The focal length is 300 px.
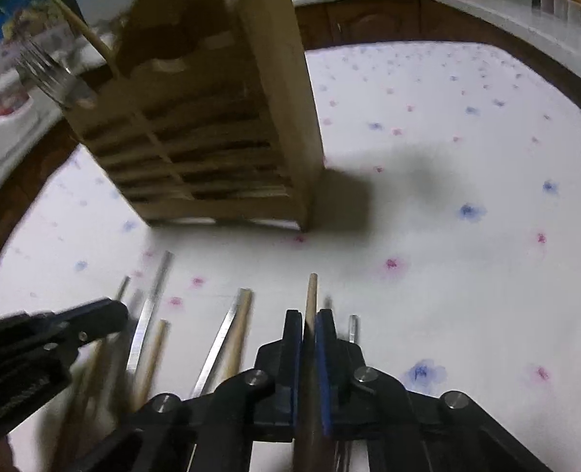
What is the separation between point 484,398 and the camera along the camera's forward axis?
9.2 centimetres

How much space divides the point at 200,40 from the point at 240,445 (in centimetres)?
13.7

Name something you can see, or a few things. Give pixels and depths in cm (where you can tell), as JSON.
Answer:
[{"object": "cloth-covered table", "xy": [468, 225], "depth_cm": 14.9}, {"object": "slatted wooden utensil holder", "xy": [212, 138], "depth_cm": 14.1}, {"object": "wooden stick", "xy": [77, 27]}, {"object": "kitchen counter", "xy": [492, 7]}]

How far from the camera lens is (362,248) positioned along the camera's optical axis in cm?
15.9

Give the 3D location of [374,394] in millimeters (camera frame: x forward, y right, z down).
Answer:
(63, 20, 39)

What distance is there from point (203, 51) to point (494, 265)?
171 millimetres

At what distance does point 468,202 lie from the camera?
0.519 ft

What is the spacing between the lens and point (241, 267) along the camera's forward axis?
0.174m

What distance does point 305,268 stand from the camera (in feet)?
0.531

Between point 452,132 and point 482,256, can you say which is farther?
point 452,132

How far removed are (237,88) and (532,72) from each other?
0.399 metres

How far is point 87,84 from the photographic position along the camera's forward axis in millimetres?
139

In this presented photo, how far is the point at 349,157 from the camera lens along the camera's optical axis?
0.701 ft

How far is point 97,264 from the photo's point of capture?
21.5cm

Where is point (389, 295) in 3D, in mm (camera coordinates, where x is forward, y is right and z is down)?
(138, 48, 29)

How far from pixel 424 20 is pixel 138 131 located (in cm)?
116.1

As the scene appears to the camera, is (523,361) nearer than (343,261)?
Yes

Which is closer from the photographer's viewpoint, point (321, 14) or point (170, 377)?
point (170, 377)
